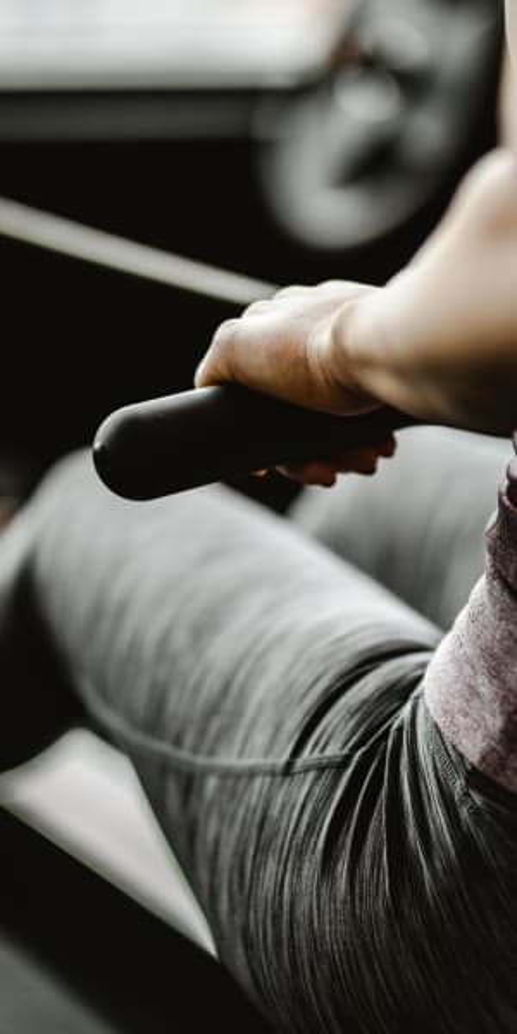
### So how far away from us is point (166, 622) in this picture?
110.7 centimetres

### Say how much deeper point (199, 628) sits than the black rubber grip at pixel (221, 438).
21.3 centimetres

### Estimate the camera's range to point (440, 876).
90.8 centimetres

